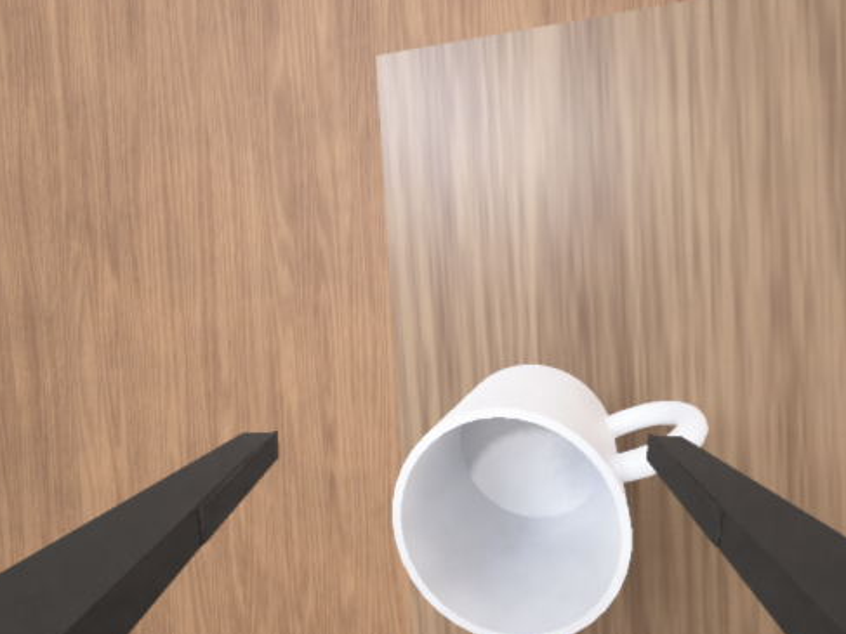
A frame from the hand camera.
Please tell me if, in the camera image, the end effector must shift up or down to be aimed at the mug at pixel (525, 504).
(A) down
(B) up
Answer: A
To line the hand up with the spot at pixel (739, 58), how far left or right, and how far up or down?
(A) 127 mm left, 139 mm down
(B) 127 mm right, 139 mm up
(C) 127 mm left, 139 mm up
(D) 127 mm right, 139 mm down
Answer: B
What's the lateral misalignment of the mug at pixel (525, 504) relative to the jaws?
(A) 31 mm left
(B) 31 mm right
Answer: B
The mug at pixel (525, 504): how far in front of the fingers, along the direction the hand points?
(A) 195 mm
(B) 359 mm
(C) 663 mm
(D) 106 mm
Answer: D
How far does the hand have to reach forward to get level with the spot at pixel (739, 58)?
(A) 59 mm
(B) 109 mm
Answer: B
